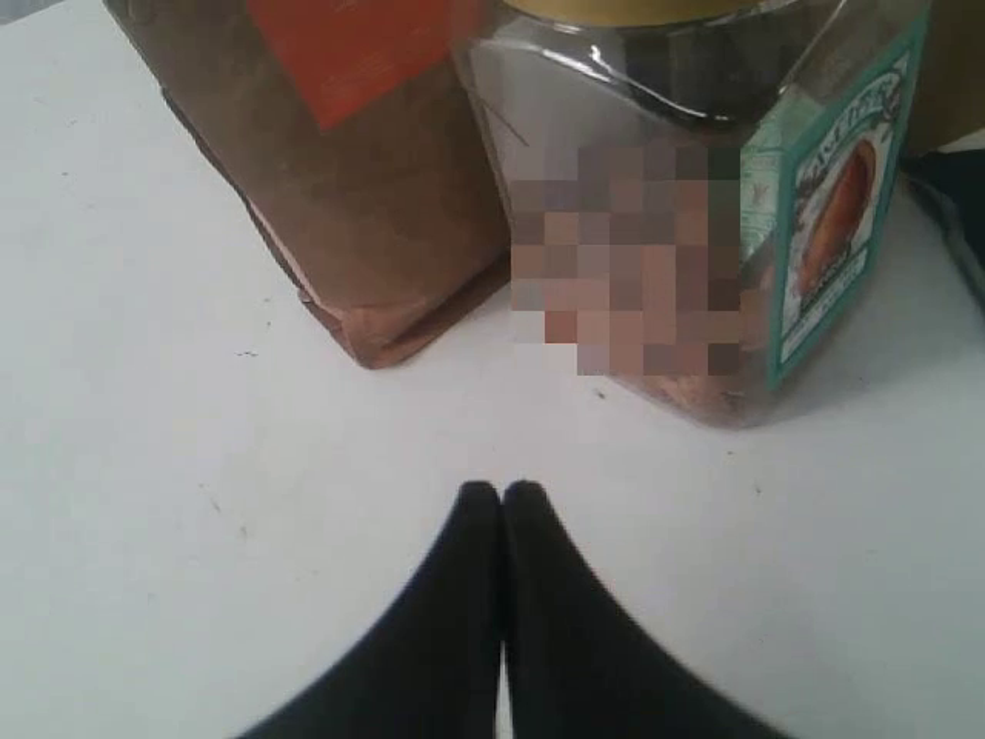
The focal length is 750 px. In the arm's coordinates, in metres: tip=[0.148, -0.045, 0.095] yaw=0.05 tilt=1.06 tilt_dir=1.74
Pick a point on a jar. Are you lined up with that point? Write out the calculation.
Jar: at (693, 231)
Where the gripper would land if it went straight down: (583, 710)
Error right in the image ~ 0.043 m
Error up in the image ~ 0.080 m
Image right, in the arm's axes = (cos(yaw), sin(yaw)) = (cos(0.05), sin(0.05)) = (0.999, 0.050)
Image up, in the arm's axes = (-sin(yaw), cos(yaw)) = (-0.050, 0.999)
Move = error right * image right + error up * image up = 0.043 * (0.999, 0.050) + 0.080 * (-0.050, 0.999) = (0.039, 0.082) m
Goal = tip + move = (0.148, -0.045) + (0.039, 0.082) = (0.187, 0.037) m
Length of the move = sqrt(0.039**2 + 0.082**2) = 0.091 m
Lined up (within 0.02 m)? 0.091 >= 0.02, so no
